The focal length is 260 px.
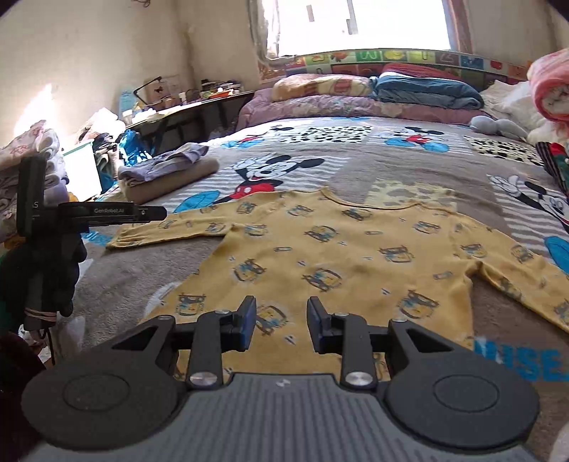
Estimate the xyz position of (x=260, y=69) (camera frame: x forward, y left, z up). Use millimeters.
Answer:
(1731, 161, 1308)

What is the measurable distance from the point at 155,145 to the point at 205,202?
4.143 ft

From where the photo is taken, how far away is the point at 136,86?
1.57m

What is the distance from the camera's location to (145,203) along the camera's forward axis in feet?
1.72

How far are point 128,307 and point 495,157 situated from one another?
2.619ft

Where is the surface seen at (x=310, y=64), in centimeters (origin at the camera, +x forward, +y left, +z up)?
(149.7, -20.2, 118.1)

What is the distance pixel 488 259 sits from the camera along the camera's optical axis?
215 millimetres

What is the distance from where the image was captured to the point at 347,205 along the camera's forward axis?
1.170ft

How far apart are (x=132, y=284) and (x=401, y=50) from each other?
177.1 cm

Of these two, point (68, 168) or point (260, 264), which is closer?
point (260, 264)

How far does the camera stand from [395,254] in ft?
0.83

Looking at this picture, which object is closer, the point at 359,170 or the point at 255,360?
the point at 255,360

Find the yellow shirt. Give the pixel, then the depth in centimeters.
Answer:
(330,248), 27.6 centimeters

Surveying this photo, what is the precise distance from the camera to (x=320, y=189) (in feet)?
1.38

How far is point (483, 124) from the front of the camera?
2.381ft

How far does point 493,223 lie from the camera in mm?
271

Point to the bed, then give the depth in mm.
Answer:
[408, 166], 459 mm

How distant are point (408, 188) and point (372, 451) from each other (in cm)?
42.5

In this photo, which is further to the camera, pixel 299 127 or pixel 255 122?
pixel 255 122
